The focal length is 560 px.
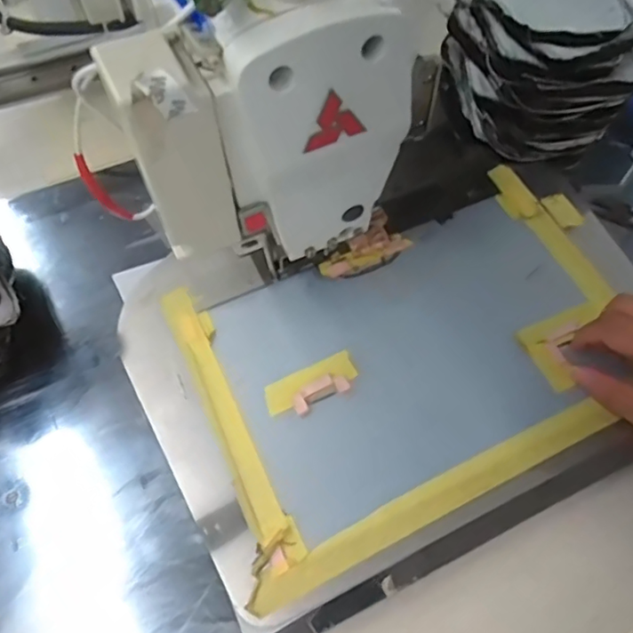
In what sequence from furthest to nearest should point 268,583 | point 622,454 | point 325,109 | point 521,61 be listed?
point 521,61, point 622,454, point 268,583, point 325,109

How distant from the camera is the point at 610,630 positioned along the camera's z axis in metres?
0.385

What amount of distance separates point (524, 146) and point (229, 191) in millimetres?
349

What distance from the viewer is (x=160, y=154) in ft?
0.907

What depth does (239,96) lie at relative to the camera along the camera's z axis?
0.267m

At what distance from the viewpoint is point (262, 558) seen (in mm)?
387

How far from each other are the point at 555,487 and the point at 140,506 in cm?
30.2

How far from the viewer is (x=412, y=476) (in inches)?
16.69

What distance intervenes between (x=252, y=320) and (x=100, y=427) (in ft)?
0.469

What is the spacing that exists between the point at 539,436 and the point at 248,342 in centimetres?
23.6

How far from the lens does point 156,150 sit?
0.897ft

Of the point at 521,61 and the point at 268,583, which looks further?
the point at 521,61

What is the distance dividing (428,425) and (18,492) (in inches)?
12.05

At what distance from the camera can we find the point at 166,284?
1.585ft

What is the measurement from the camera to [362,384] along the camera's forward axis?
44.7 centimetres

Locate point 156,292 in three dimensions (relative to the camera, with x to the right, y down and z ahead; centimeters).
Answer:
(-13.6, -2.1, 48.1)

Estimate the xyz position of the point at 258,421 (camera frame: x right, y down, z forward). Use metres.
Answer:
(-0.044, 0.080, 0.432)

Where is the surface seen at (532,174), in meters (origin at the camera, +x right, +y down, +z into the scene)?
(0.208, -0.137, 0.531)

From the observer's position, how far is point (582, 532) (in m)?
0.409

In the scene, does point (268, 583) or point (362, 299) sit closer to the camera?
point (268, 583)

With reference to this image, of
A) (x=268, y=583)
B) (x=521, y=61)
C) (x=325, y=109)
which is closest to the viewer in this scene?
(x=325, y=109)

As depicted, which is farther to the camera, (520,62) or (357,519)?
(520,62)

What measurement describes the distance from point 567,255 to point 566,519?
23.0 cm
